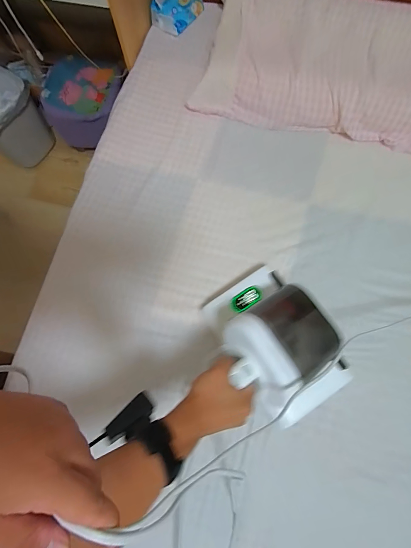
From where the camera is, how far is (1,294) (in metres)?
1.322

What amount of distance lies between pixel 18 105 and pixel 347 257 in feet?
3.902

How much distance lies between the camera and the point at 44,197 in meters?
1.248

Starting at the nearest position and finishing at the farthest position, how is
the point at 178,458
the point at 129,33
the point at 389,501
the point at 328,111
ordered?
1. the point at 178,458
2. the point at 389,501
3. the point at 328,111
4. the point at 129,33

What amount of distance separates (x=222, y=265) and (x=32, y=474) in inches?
21.07

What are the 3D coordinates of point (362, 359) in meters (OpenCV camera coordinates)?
(0.327, 0.174, 0.639)

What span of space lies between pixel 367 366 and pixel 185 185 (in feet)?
1.878

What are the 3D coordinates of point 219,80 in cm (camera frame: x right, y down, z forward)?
(3.4, -49.3, 70.5)

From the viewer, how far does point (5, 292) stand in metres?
1.327

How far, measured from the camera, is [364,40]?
0.693 m

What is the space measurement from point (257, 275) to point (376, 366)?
0.313m

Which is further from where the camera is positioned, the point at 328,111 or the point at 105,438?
the point at 328,111

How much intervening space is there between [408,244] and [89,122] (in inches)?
42.73

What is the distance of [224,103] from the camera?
73.4 cm

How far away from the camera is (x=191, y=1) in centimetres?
78.2

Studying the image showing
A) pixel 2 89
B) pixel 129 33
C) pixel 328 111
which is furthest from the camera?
pixel 2 89

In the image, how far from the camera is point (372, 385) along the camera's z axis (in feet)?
2.073

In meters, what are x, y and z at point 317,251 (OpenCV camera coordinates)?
(0.259, -0.057, 0.687)

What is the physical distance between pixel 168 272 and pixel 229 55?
22.03 inches

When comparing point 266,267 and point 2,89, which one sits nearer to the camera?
point 266,267

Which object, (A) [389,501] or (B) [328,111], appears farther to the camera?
(B) [328,111]

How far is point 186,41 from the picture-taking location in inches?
31.80

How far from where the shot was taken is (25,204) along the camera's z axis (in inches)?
49.70
